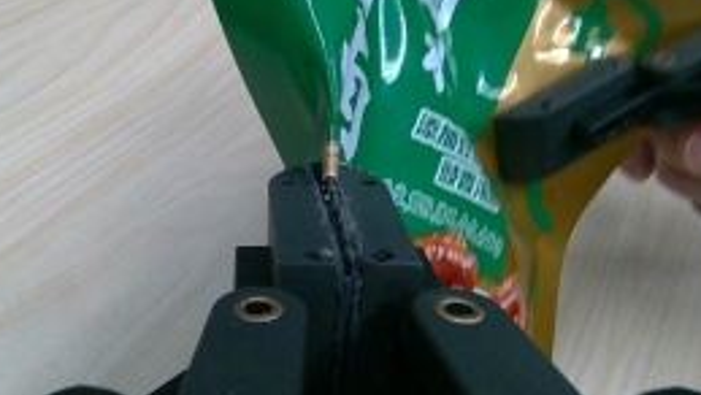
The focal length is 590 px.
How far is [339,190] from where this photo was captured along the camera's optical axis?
102 mm

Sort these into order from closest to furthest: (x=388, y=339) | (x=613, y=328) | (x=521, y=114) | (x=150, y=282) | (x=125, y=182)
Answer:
(x=388, y=339)
(x=521, y=114)
(x=150, y=282)
(x=125, y=182)
(x=613, y=328)

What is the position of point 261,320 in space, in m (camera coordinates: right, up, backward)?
(-0.011, -0.014, -0.068)

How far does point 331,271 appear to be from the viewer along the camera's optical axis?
8.0cm

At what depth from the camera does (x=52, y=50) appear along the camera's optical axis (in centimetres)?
28.8

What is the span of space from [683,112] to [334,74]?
0.125 m

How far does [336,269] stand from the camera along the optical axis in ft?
0.262

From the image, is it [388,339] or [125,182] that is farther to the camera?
[125,182]

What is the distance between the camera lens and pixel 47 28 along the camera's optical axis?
29.7 cm

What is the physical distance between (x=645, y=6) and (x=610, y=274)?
0.504 feet

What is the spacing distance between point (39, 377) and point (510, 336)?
0.180 m

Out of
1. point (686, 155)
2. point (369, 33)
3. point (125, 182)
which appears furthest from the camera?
point (125, 182)

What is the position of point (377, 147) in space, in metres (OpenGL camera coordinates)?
(0.005, 0.011, -0.132)

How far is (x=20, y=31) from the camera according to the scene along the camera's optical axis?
29.0 centimetres

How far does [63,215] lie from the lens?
232 millimetres

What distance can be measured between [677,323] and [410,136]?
0.721 ft

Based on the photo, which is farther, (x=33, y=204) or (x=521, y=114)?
(x=33, y=204)

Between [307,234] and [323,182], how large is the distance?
0.024 m

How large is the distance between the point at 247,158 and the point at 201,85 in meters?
0.055

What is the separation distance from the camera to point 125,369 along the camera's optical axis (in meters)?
0.202

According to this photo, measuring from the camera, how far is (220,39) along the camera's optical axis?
33.2 cm

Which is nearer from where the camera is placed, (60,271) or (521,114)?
(521,114)

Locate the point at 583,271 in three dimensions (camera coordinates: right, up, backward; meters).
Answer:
(0.109, -0.035, -0.298)
